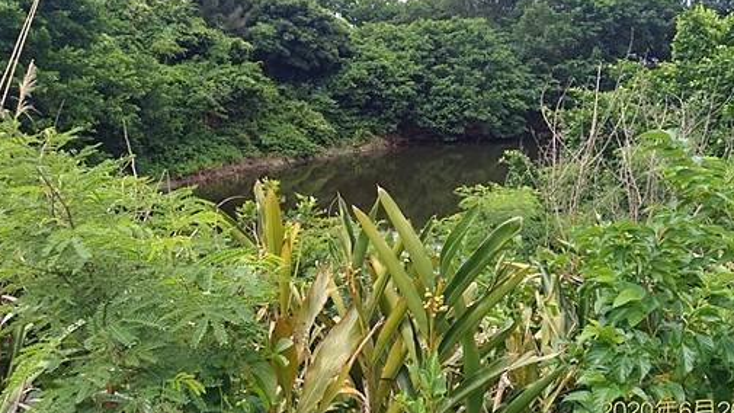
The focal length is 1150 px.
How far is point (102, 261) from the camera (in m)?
3.504
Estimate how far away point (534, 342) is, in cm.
366.6
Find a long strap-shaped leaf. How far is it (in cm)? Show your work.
Location: (396, 272)
Opposite edges: (358, 208), (428, 335)
Apparent span = √((428 - 358)² + (335 - 208)²) = 145 px
Actual span ≈ 45.0 cm
Depth = focal length × actual span / apparent span = 1150 × 45.0 / 145 = 356.9 cm
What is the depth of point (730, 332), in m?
3.533
